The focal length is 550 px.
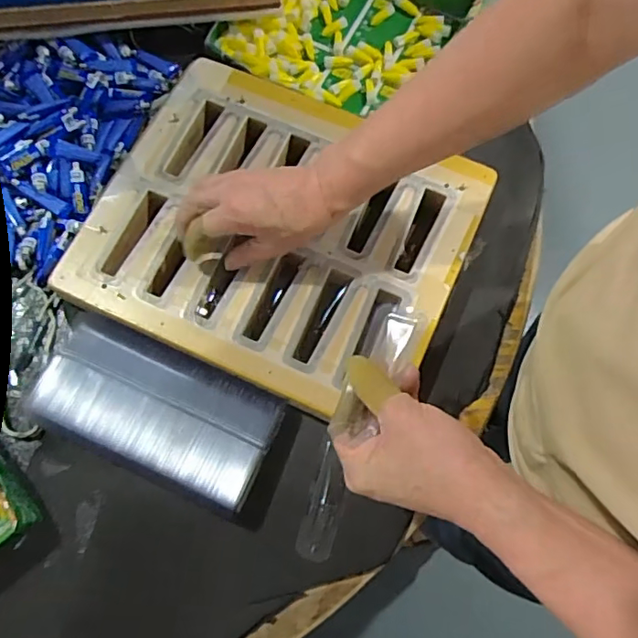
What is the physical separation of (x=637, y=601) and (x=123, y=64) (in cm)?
65.2

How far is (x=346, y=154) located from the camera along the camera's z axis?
0.433m

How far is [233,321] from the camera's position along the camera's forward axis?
0.492 meters

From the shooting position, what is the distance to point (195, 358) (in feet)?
1.600

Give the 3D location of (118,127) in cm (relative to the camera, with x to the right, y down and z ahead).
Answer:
(-21.4, -20.4, 58.2)

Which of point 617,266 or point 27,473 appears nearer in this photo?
point 617,266

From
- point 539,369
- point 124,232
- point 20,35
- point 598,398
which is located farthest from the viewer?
point 20,35

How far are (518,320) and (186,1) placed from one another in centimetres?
48.4

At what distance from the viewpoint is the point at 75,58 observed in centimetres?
59.3

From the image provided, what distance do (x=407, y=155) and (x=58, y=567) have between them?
44.1 cm

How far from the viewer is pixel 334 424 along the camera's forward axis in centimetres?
37.1

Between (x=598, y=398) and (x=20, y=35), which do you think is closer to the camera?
(x=598, y=398)

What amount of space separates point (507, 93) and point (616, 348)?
0.180 metres

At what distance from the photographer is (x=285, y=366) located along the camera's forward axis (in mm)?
479

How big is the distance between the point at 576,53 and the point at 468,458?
10.09 inches

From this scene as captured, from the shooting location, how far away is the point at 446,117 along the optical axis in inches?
15.29

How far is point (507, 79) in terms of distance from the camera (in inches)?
14.14

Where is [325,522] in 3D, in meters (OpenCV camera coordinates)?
(0.006, 0.179, 0.480)

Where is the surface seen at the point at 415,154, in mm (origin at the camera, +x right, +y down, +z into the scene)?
(73, -123, 410)

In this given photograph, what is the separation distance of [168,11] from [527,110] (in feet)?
1.372

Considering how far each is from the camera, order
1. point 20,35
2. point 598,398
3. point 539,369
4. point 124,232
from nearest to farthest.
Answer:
point 598,398
point 539,369
point 124,232
point 20,35

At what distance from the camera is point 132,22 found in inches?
23.38

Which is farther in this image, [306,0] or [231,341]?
[306,0]
